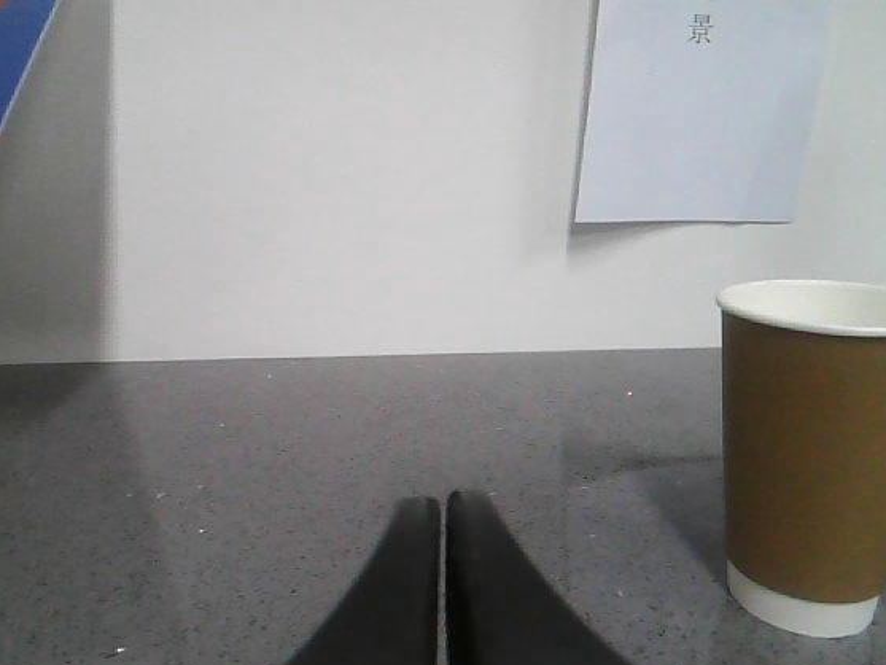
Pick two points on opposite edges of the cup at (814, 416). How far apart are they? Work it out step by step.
Physical span: about 14.6 cm
Opposite edges: (765, 621), (846, 284)
Span in pixels = sqrt((846 - 765)^2 + (621 - 284)^2) = 347 px
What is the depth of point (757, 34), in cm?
62.8
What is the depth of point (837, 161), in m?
0.670
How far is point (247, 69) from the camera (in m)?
0.613
